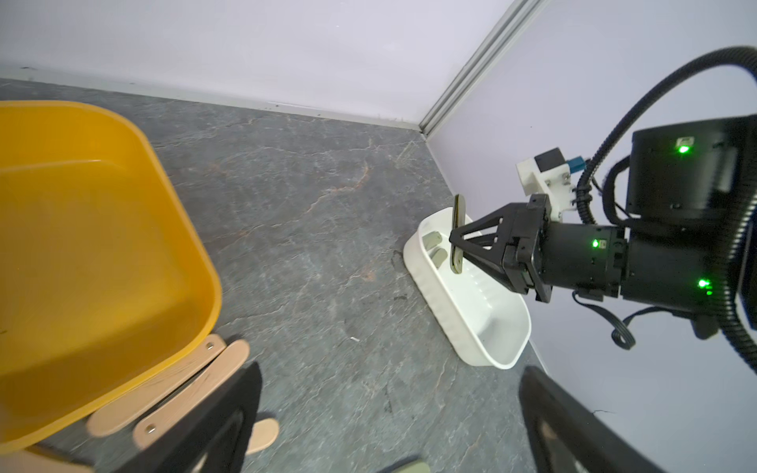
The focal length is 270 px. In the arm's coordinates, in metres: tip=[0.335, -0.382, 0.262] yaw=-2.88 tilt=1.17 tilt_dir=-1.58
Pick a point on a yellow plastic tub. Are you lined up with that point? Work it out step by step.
Yellow plastic tub: at (111, 286)
Going straight down, the gripper lands at: (254, 417)
Offset right in the picture: about -0.152 m
Offset up in the picture: about 0.094 m
Picture right, in the arm's axes = (cos(yaw), sin(yaw)) = (cos(-2.88), sin(-2.88)) = (-0.966, -0.259)
Picture up, in the arm's axes = (-sin(yaw), cos(yaw)) = (0.259, -0.966)
Move = offset right * picture right + offset up * picture up = -0.152 * (-0.966, -0.259) + 0.094 * (0.259, -0.966) = (0.171, -0.051) m
New position = tip + move = (0.335, -0.382) + (0.171, -0.051) = (0.506, -0.433) m
Length of the move = sqrt(0.171^2 + (-0.051)^2) = 0.178 m
Lined up (within 0.02 m)? 0.178 >= 0.02, so no
